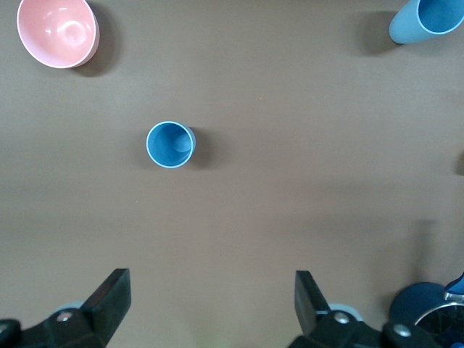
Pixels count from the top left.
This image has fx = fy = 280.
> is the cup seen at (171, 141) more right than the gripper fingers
No
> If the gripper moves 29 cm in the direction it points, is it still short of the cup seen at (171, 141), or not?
Yes
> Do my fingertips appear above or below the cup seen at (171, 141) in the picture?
Below
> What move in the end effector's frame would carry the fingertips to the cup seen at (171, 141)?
Left 11.2 cm, up 8.0 cm and forward 42.2 cm
